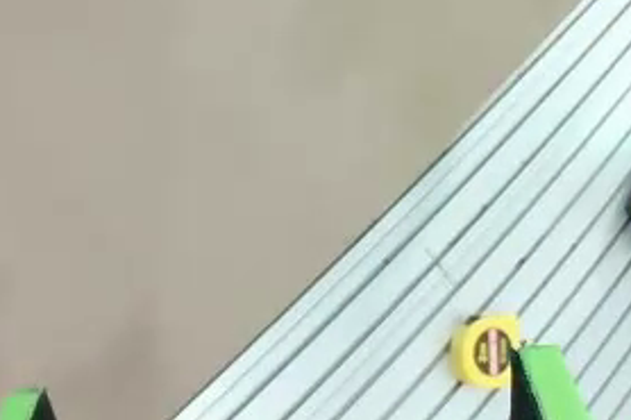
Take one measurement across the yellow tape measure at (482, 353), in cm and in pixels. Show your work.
True span ≈ 6.3 cm
Edge pixels: (474, 387), (493, 312)
Span in pixels = √((493 − 474)² + (387 − 312)²) = 77 px
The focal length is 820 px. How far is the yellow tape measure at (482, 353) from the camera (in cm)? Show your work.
Distance from the camera = focal length × true span ÷ span in pixels = 820 × 6.3 ÷ 77 = 67.1 cm
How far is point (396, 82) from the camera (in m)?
0.510
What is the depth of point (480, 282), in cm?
67.4
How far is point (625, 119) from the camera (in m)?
0.763
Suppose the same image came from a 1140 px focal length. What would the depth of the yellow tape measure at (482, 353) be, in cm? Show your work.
Distance from the camera = focal length × true span ÷ span in pixels = 1140 × 6.3 ÷ 77 = 93.3 cm
